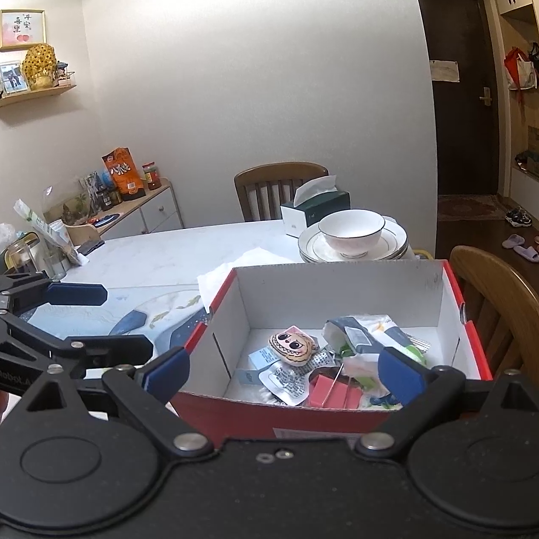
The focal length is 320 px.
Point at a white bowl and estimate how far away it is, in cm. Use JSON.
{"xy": [350, 228], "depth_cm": 56.7}
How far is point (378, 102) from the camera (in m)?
1.164
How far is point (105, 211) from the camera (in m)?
1.310
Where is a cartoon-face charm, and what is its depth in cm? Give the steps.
Location: (293, 347)
Edges: (271, 335), (310, 356)
Size in pixels = sqrt((310 - 271)^2 + (356 - 335)^2) = 44 px
Real size ≈ 5.0 cm
Distance = focal length * real size / size in pixels = 320 * 5.0 / 44 = 36.4 cm
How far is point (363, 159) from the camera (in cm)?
131.7
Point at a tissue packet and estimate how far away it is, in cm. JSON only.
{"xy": [288, 382], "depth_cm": 33.8}
